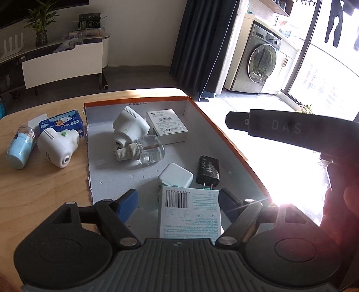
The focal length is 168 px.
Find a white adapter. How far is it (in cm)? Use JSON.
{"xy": [176, 175], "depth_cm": 22.5}
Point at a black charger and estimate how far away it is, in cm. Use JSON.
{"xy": [207, 171], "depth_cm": 24.9}
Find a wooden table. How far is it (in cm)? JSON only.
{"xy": [45, 191], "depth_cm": 18.5}
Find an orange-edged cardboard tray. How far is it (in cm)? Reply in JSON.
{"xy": [213, 127], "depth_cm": 30.2}
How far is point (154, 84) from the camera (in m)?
1.369
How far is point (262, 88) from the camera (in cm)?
183.9
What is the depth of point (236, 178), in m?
0.259
